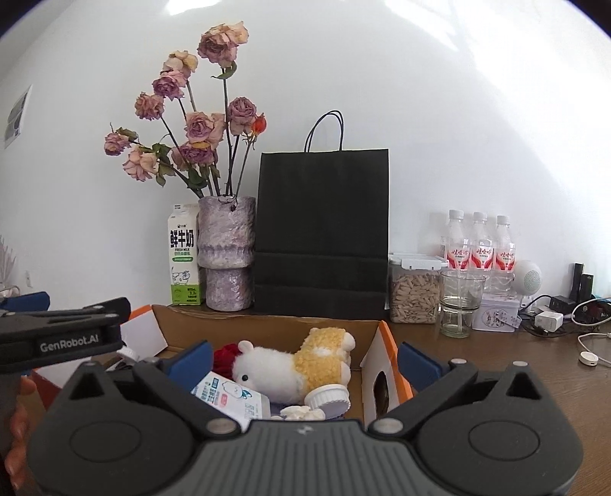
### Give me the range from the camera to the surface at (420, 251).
23.8 inches

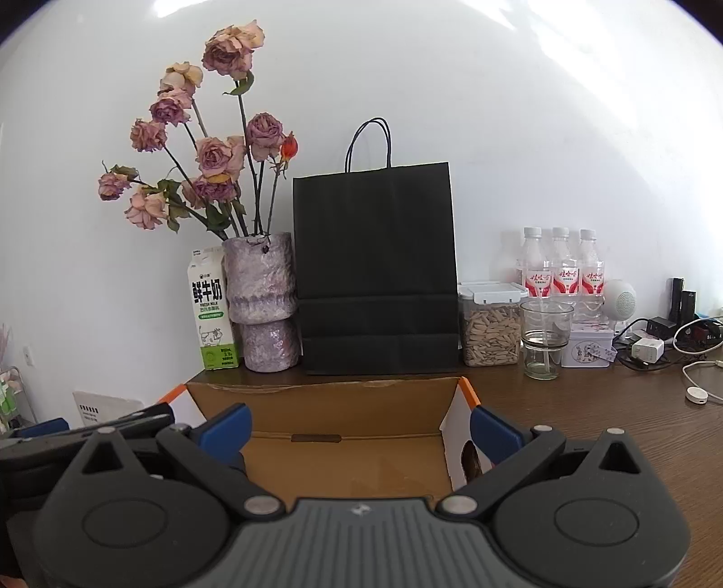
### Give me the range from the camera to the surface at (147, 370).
30.9 inches

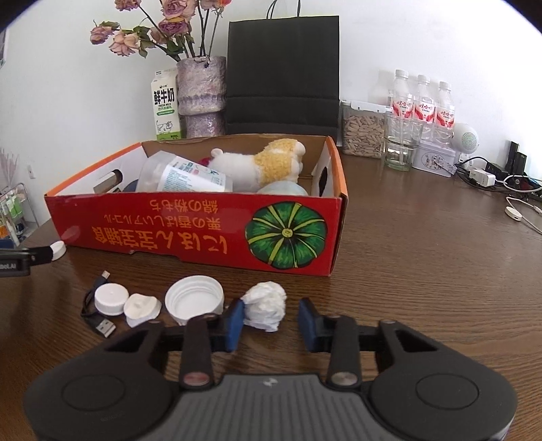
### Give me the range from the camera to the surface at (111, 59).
22.2 inches

